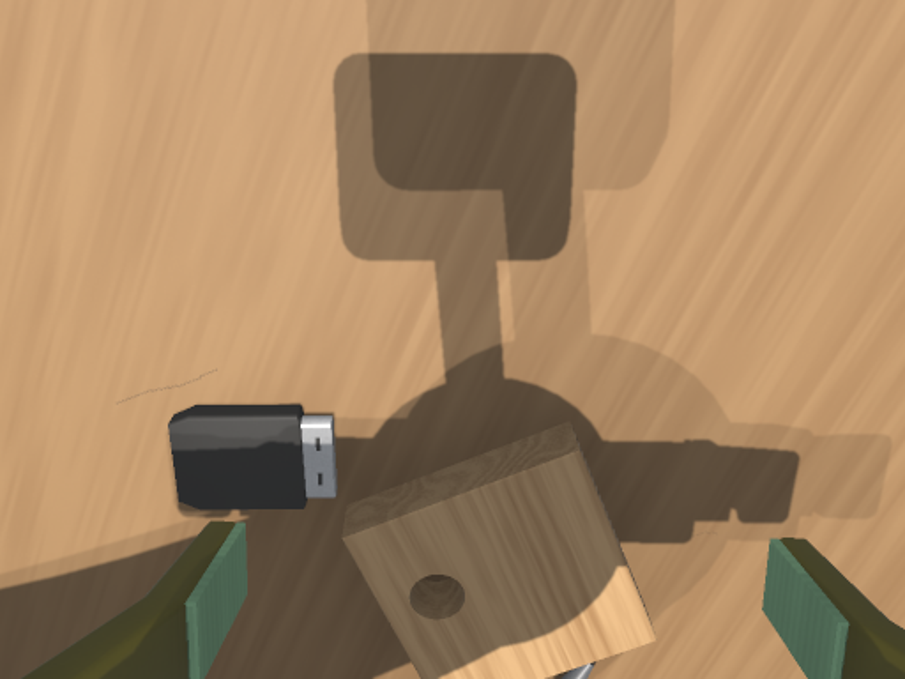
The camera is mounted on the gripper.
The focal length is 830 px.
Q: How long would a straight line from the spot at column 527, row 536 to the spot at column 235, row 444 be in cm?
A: 8.4 centimetres.
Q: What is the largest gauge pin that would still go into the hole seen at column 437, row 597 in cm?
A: 1.6 centimetres.
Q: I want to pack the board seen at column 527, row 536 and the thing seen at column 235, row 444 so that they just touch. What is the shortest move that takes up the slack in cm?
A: 0.6 centimetres.
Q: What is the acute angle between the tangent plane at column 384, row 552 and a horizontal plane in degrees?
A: 0 degrees.
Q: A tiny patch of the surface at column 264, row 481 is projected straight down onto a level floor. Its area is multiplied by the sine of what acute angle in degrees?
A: 90 degrees.
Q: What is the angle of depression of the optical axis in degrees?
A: 68 degrees.
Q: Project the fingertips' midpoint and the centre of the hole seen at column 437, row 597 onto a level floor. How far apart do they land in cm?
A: 5.2 centimetres.
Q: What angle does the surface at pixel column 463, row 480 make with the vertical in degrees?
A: 0 degrees.
